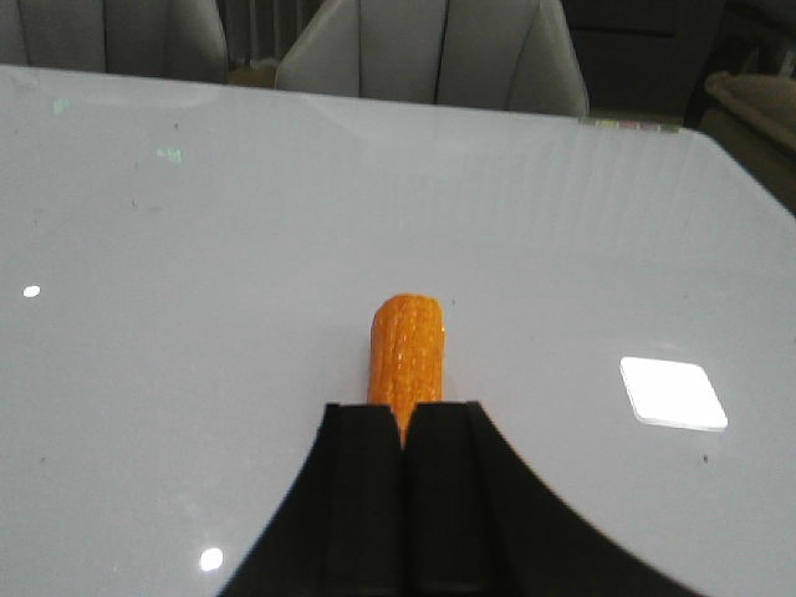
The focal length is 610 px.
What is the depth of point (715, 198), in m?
0.654
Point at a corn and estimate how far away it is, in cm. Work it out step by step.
Pixel: (406, 351)
Opposite edges: (370, 366), (443, 370)
Span in pixels = √((443 - 370)² + (370 - 366)²) = 73 px
Physical span ≈ 4.0 cm
Distance = focal length · physical span / span in pixels = 610 · 4.0 / 73 = 33.4 cm
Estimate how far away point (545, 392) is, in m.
0.373
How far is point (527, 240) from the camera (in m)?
0.541
